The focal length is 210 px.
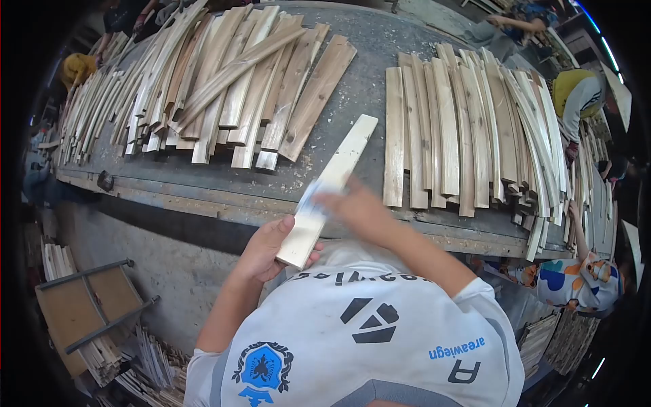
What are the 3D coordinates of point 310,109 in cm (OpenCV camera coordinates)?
(-6.9, -27.3, 48.7)

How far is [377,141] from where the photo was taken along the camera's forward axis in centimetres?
54.7

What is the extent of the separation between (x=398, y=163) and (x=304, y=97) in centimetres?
31.2

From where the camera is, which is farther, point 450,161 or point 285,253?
point 450,161

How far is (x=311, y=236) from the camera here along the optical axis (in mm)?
317

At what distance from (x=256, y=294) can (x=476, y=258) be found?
158.7 cm

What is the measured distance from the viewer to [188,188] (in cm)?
50.4

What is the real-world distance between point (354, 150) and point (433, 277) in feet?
0.993

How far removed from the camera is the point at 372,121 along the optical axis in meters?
0.522

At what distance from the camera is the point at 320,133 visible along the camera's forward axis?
1.755 feet

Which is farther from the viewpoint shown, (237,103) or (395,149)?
(395,149)

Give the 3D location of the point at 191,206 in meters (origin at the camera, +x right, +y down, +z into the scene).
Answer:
(-0.421, -0.024, 0.493)

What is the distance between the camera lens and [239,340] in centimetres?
17.1

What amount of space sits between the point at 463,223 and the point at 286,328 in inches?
23.65

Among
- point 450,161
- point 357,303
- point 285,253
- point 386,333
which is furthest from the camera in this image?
point 450,161

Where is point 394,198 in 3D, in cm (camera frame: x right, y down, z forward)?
(14.6, -4.3, 52.0)

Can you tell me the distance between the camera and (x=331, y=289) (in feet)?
0.741

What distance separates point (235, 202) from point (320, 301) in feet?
1.360

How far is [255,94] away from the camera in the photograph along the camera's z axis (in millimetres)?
415

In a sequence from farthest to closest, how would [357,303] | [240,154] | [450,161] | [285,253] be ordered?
[450,161] > [240,154] > [285,253] > [357,303]

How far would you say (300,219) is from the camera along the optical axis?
328 millimetres

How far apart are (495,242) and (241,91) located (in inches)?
35.44

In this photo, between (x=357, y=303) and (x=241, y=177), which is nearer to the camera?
(x=357, y=303)
